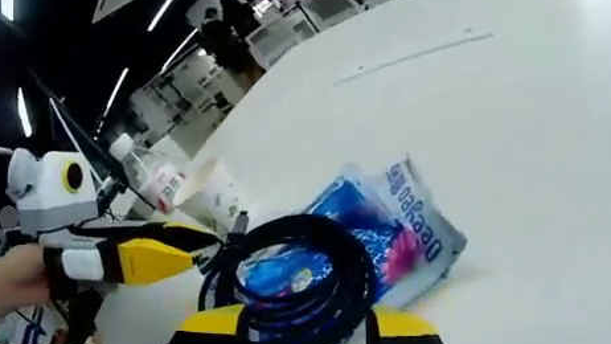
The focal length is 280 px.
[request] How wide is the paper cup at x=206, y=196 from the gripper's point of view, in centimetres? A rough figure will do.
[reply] 6 centimetres
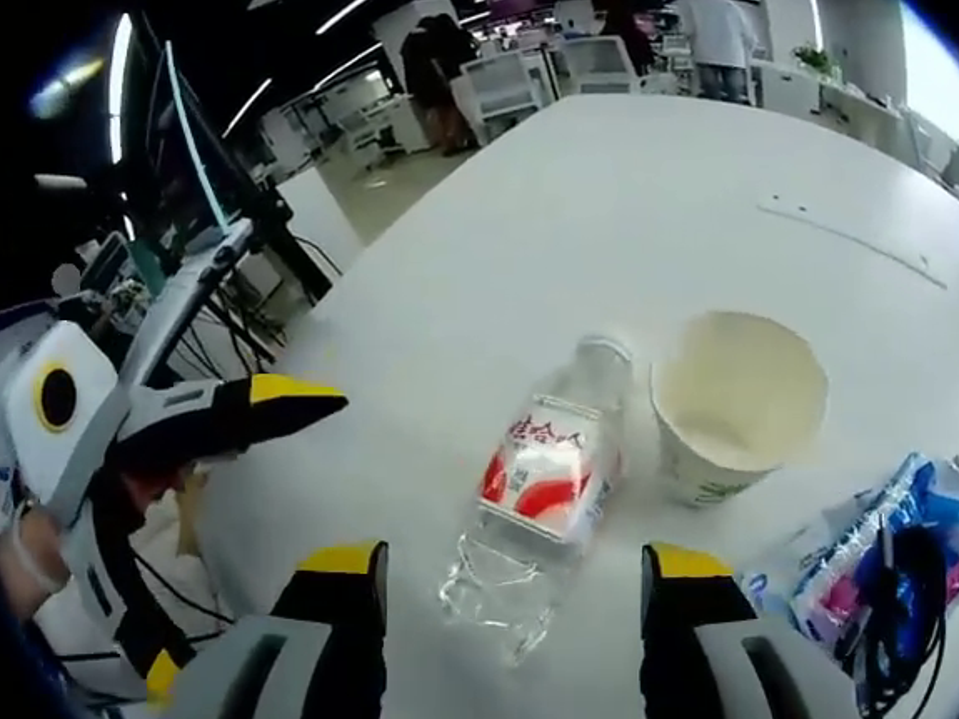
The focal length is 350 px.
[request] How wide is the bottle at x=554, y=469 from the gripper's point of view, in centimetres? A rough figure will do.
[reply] 5 centimetres
